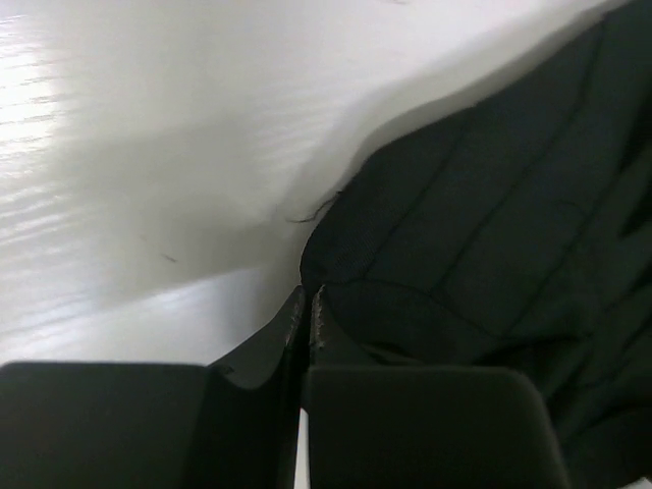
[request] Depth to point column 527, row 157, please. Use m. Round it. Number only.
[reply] 0.19
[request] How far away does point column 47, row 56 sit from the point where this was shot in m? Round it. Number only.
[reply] 0.10
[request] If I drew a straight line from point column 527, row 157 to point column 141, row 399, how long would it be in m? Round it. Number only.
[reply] 0.20
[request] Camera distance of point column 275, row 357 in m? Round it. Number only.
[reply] 0.08
